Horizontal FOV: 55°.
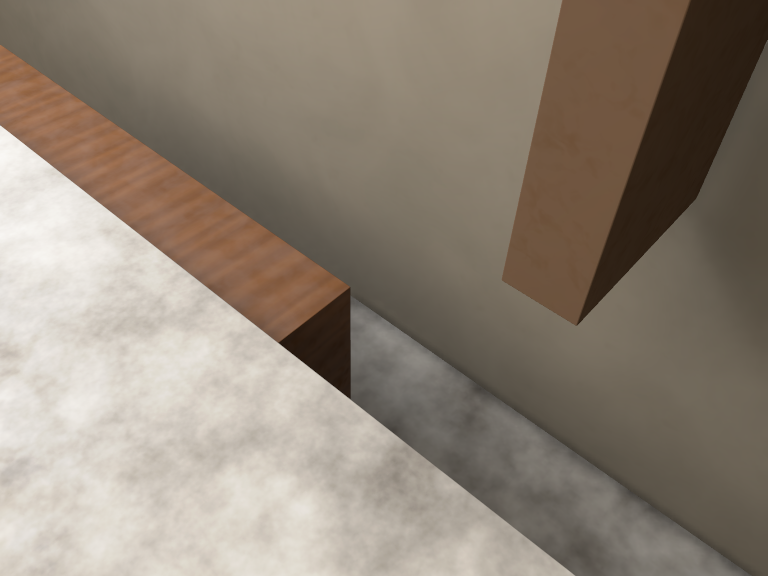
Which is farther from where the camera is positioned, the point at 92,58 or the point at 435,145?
the point at 92,58

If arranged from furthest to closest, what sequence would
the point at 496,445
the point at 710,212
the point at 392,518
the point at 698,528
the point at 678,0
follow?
the point at 496,445, the point at 698,528, the point at 710,212, the point at 392,518, the point at 678,0

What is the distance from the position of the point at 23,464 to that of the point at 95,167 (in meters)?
0.709

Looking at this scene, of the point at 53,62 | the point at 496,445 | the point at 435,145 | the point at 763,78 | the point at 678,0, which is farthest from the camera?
the point at 53,62

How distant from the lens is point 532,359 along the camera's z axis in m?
1.763

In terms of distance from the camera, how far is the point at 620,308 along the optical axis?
147.9 centimetres

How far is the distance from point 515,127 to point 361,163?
496 millimetres

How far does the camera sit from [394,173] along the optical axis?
1732 millimetres

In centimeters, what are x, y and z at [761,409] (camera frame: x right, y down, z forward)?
(70.4, 22.7, 137.6)

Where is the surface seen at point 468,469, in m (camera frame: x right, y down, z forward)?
(0.207, 0.446, 1.811)

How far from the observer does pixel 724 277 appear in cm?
127.4

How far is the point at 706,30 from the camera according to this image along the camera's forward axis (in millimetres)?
712

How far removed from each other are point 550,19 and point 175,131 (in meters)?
1.489

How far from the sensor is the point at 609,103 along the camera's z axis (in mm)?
740

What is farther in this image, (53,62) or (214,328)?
(53,62)

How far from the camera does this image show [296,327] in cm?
122.0

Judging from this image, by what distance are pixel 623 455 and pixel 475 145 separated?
2.658ft

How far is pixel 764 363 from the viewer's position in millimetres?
1315

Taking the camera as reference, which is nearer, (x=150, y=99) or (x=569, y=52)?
(x=569, y=52)

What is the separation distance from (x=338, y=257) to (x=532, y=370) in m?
0.656

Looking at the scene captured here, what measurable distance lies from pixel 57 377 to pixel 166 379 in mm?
156

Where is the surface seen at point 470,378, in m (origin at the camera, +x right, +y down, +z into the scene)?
(0.234, 0.244, 1.992)

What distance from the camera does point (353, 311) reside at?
214.6cm
